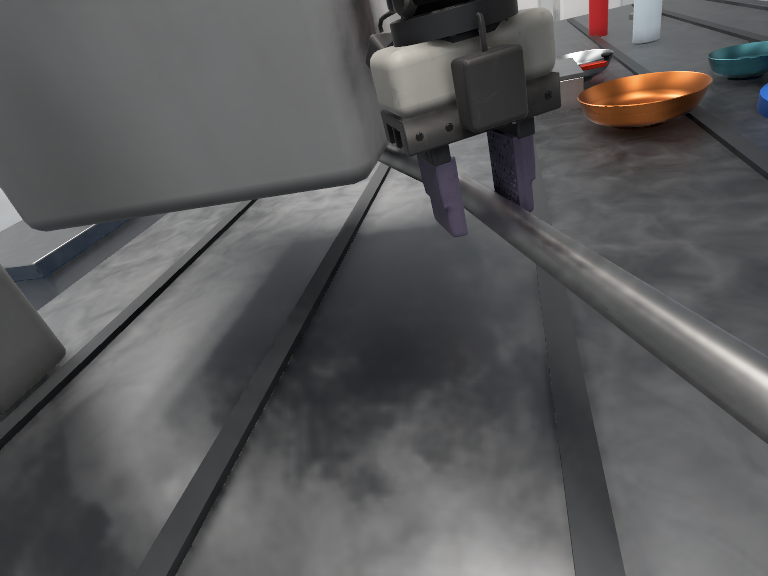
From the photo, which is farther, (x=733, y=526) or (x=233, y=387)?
(x=233, y=387)

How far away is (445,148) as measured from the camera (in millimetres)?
270

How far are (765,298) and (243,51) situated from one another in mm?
467

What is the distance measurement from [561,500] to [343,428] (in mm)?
169

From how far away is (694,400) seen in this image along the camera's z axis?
12.73 inches

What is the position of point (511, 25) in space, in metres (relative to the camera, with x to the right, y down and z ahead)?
(0.067, -0.138, 0.243)

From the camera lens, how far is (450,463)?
0.33 m

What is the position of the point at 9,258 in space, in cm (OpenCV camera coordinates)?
(-146.1, -11.5, 181.1)

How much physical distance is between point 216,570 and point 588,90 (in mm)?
923

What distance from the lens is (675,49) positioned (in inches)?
47.17

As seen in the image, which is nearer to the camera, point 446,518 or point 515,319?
point 446,518

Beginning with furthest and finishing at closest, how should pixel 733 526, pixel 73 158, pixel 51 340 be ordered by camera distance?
pixel 51 340
pixel 73 158
pixel 733 526

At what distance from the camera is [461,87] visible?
238 mm

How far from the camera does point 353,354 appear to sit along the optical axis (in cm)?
45.3

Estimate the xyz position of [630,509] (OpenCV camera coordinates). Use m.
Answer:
(0.145, 0.130, 0.272)

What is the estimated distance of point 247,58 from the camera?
0.35 metres

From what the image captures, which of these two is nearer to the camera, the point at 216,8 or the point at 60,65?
the point at 216,8

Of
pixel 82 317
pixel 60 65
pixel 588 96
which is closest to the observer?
pixel 60 65

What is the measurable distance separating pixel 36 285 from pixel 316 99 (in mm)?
1977

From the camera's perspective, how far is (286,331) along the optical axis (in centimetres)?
49.9

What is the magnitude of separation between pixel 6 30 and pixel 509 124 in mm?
410

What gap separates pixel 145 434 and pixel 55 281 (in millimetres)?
1752

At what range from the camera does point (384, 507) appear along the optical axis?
30.9 cm
